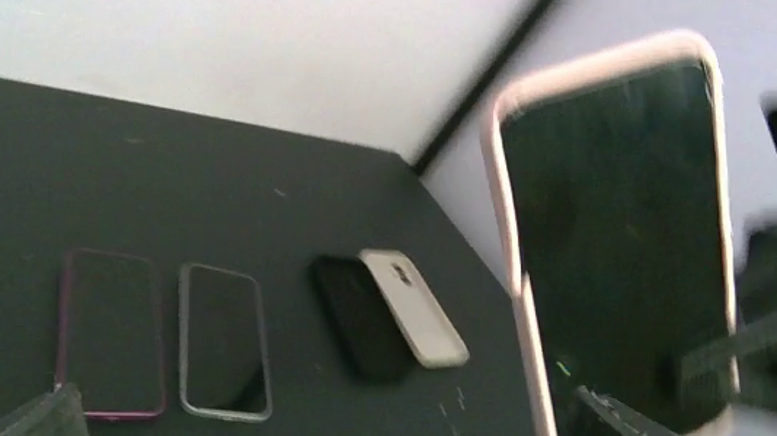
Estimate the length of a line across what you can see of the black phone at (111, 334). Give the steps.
True size ≈ 7.3 cm
Endpoints: (60, 334), (160, 334)
Size in pixels = 160 − 60 = 100 px
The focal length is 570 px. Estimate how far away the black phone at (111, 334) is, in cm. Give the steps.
Depth = focal length × true size / size in pixels = 570 × 7.3 / 100 = 41.6 cm
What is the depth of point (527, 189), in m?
0.17
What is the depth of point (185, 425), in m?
0.41
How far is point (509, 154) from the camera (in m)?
0.17
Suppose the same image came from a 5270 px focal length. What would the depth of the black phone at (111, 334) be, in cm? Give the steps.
Depth = focal length × true size / size in pixels = 5270 × 7.3 / 100 = 384.7 cm
